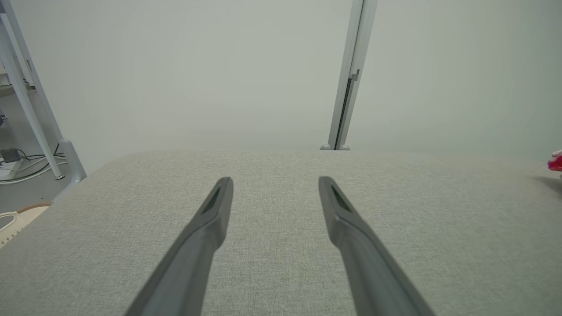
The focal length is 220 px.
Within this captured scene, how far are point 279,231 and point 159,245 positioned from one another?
0.439 ft

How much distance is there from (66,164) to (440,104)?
155.0 centimetres

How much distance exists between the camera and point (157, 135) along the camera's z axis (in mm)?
775

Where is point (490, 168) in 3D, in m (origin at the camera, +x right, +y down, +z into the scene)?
(0.453, 0.005, 0.453)

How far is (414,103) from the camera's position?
755mm

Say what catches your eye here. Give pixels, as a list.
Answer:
- metal frame leg [22, 91]
- garment [555, 163]

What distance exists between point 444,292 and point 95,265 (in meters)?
0.350

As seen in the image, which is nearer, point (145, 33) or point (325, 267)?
point (325, 267)

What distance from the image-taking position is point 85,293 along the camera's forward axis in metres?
0.183

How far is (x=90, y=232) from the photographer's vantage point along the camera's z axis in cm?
24.5

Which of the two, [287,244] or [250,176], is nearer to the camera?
[287,244]

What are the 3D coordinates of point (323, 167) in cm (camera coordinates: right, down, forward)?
(7.6, 0.3, 39.8)

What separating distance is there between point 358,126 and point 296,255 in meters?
0.673

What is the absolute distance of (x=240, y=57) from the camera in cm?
66.7

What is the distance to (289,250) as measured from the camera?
23.2 cm

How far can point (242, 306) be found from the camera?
18.3cm

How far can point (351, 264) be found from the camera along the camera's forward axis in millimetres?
70

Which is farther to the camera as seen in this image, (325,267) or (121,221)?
(121,221)
